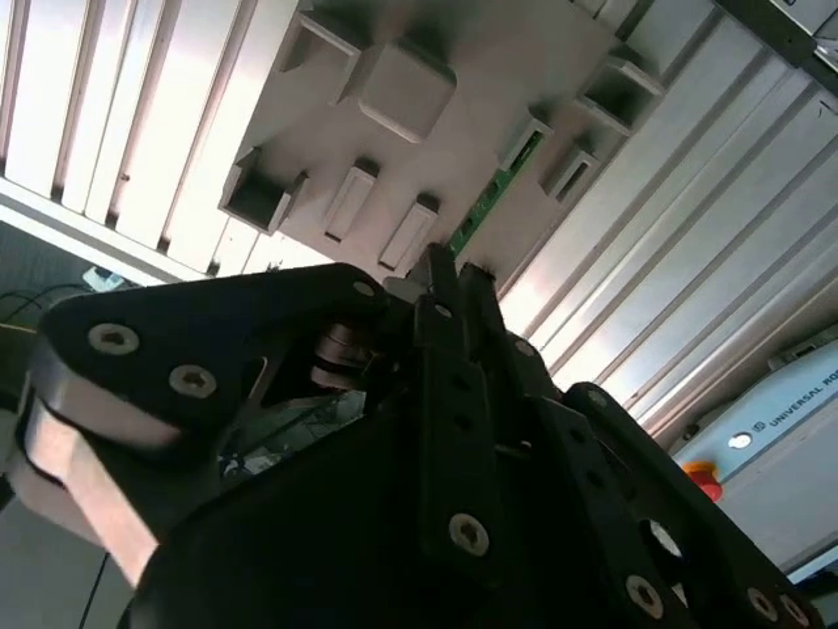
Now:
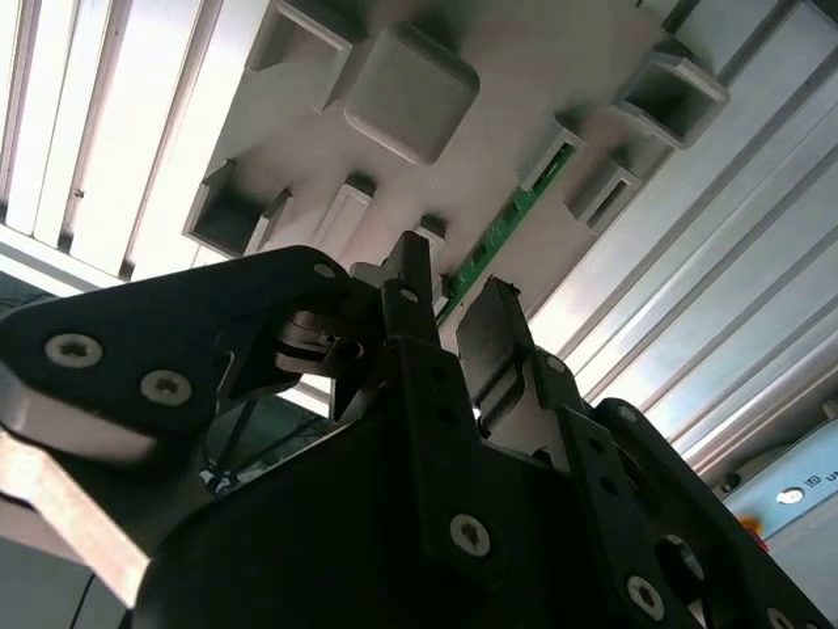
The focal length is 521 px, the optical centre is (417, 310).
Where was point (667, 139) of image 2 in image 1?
[618, 128]
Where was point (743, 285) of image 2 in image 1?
[693, 254]
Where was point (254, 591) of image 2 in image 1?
on the gripper
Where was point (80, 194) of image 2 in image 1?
[126, 178]
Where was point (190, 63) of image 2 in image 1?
[223, 66]
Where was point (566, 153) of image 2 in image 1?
[536, 139]
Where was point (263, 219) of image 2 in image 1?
[286, 196]
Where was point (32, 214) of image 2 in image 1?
[84, 195]
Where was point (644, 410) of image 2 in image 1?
[614, 369]
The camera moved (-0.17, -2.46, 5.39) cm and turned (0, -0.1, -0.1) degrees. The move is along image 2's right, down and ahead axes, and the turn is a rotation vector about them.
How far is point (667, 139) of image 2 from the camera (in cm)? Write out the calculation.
Same point in image 1: (618, 128)
Lens distortion: small
Corrected for the turn = (618, 128) rotated by (0, 0.1, 0.1) degrees = (619, 128)
Disparity in x = 619 - 667 = -48 px
Pixels from centre = 619 - 417 = 202 px
Depth = (focal length * move right - pixels from centre * move ahead) / disparity = (521 * (-0.17) - 202 * 5.39) / (-48) = (-88.57 - 1088.78) / (-48) = -1177.35 / (-48) = 24.5 cm
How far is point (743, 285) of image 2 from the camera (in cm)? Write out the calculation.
Same point in image 1: (693, 254)
Lens distortion: small
Corrected for the turn = (693, 254) rotated by (0, 0.1, 0.1) degrees = (694, 254)
Disparity in x = 694 - 743 = -49 px
Pixels from centre = 694 - 417 = 277 px
Depth = (focal length * move right - pixels from centre * move ahead) / disparity = (521 * (-0.17) - 277 * 5.39) / (-49) = (-88.57 - 1493.03) / (-49) = -1581.6 / (-49) = 32.3 cm
